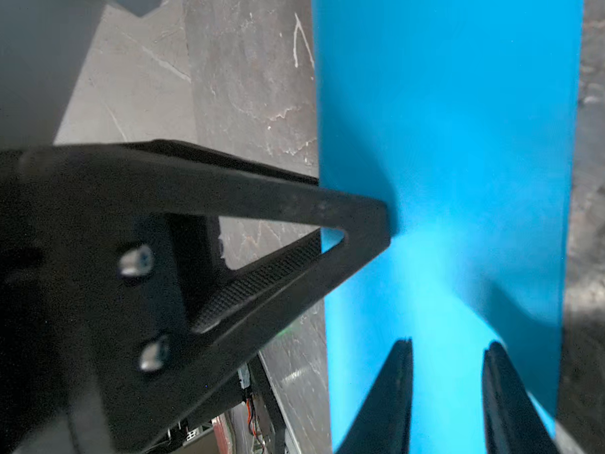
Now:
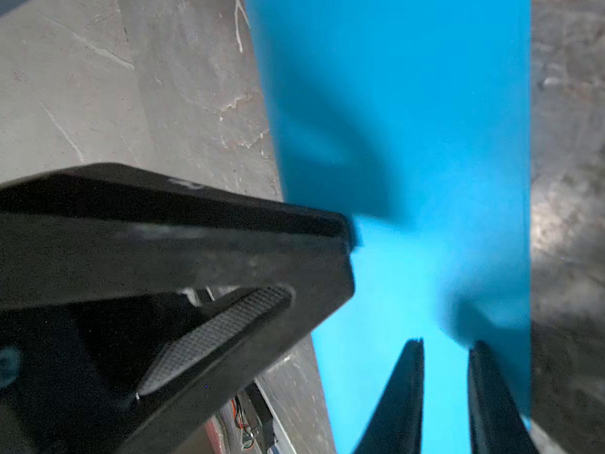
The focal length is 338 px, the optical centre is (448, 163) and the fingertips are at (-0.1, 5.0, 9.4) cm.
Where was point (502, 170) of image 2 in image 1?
[540, 179]
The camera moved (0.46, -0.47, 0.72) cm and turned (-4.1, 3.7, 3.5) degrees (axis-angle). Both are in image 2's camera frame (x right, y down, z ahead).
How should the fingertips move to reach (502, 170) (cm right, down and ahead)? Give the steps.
Match in image 1: (540, 179)
Lens distortion: small
Corrected for the turn = (540, 179) rotated by (4.1, -3.7, -3.5) degrees = (517, 150)
Parallax in y = 150 - 170 = -20 px
Pixels from centre = 150 - 163 = -13 px
Depth = (focal length × move down - pixels from centre × move ahead) / parallax = (338 × (-0.47) - (-13) × 0.72) / (-20) = (-158.86 - (-9.36)) / (-20) = -149.5 / (-20) = 7.5 cm
Right of the camera = (x - centre x) × depth / focal length = (502 - 448) × 7.5 / 338 = 1.2 cm
Down from the camera = (y - centre y) × depth / focal length = (170 - 163) × 7.5 / 338 = 0.2 cm
Offset = (right, down, depth) - fingertips = (1.2, 0.2, 7.5) - (-0.1, 5.0, 9.4) = (1.3, -4.8, -1.9) cm
Would the fingertips close on that exact spot? no
